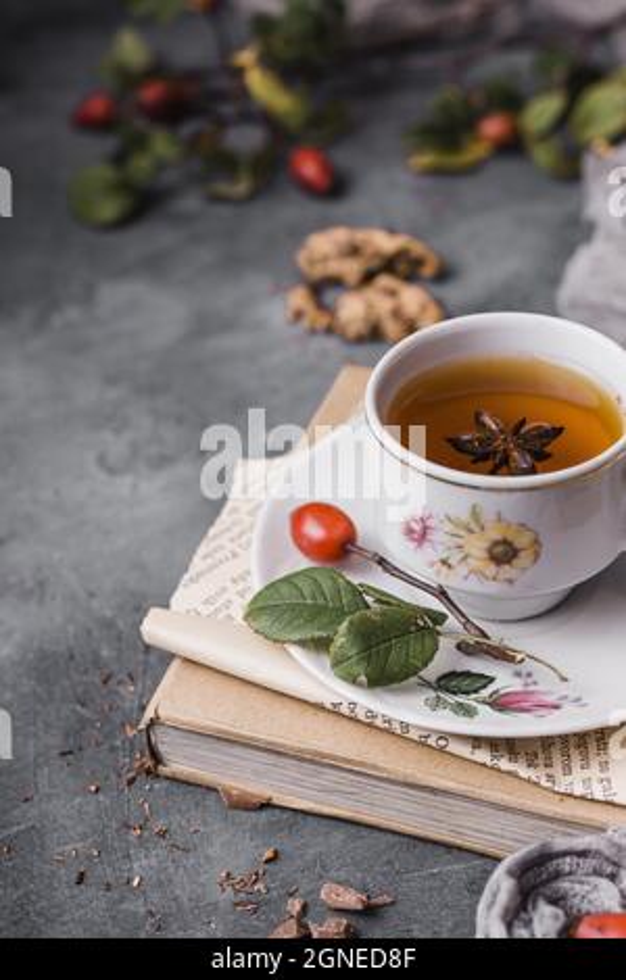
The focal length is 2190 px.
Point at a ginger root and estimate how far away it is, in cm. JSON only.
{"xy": [366, 284], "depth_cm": 89.5}
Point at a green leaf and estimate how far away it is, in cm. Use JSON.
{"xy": [303, 605], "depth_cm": 62.0}
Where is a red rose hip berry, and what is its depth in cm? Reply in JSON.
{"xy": [322, 532], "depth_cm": 64.0}
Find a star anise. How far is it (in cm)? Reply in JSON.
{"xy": [508, 443], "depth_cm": 61.8}
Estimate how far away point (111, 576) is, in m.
0.744
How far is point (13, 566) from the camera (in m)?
0.753
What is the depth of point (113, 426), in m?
0.824
